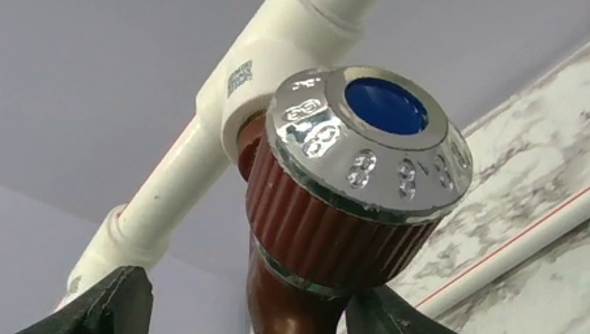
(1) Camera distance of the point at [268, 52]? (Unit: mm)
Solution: ~189 mm
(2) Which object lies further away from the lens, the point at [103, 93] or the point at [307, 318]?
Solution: the point at [103, 93]
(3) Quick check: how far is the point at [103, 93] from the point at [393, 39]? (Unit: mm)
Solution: ~377 mm
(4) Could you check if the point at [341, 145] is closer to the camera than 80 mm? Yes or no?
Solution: no
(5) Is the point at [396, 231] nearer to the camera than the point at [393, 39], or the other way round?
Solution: the point at [396, 231]
